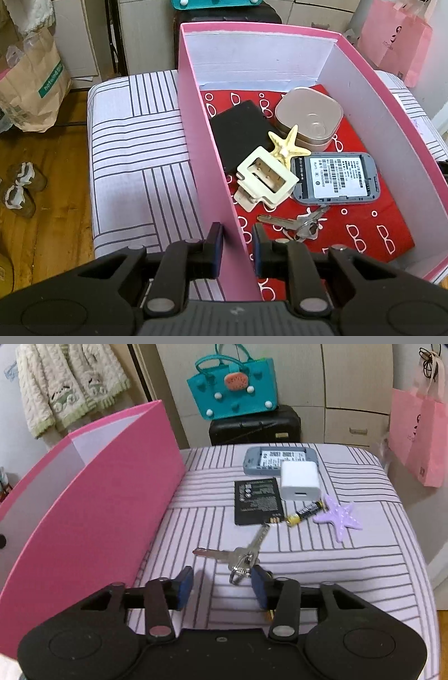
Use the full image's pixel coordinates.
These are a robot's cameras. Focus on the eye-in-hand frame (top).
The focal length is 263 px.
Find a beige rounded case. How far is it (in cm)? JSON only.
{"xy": [308, 117], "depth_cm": 28.6}
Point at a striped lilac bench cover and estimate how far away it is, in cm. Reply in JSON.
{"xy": [134, 162], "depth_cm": 26.8}
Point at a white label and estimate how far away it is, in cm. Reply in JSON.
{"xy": [335, 178], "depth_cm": 26.6}
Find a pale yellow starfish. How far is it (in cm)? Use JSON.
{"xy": [286, 145], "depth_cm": 27.1}
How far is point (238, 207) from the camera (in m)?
0.251
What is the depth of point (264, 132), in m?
0.280
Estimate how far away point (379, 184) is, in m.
0.262
